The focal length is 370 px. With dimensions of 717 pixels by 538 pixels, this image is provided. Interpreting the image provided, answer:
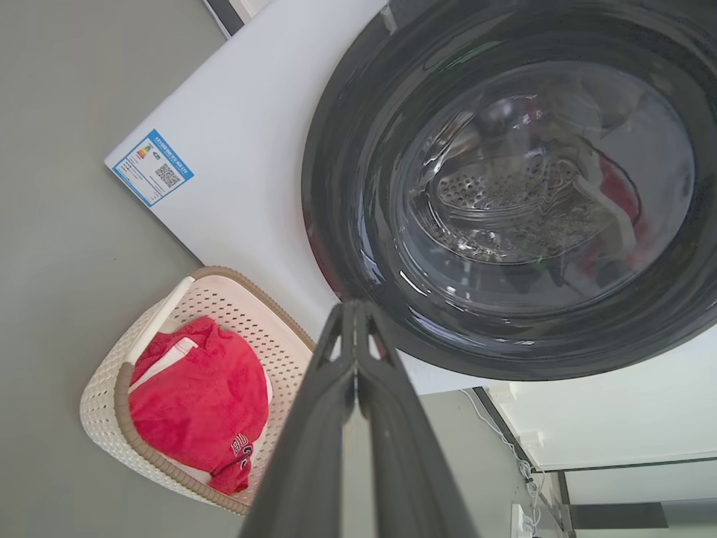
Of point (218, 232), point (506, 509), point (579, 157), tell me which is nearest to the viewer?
point (579, 157)

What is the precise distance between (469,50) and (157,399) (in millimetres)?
479

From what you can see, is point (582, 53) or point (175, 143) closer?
point (582, 53)

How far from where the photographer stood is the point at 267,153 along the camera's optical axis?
0.429 meters

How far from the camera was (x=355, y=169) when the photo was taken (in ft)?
1.275

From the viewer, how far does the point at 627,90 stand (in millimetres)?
313

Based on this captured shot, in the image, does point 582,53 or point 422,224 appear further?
point 422,224

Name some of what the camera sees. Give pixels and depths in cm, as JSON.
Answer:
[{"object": "basket", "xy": [107, 389], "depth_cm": 33.0}]

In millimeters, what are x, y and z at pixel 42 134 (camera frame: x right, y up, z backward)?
(-422, 179, -464)

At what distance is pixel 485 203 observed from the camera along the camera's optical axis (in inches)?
17.91

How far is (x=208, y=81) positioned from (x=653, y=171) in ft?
1.564

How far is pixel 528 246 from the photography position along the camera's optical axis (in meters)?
0.484

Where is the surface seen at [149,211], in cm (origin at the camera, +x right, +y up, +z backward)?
(-32.6, 9.0, -56.0)

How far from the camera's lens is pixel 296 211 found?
18.57 inches

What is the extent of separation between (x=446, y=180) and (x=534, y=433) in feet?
5.307

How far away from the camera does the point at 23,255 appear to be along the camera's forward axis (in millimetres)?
410

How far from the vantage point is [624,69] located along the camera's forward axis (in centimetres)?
29.7

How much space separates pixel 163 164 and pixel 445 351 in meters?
0.464
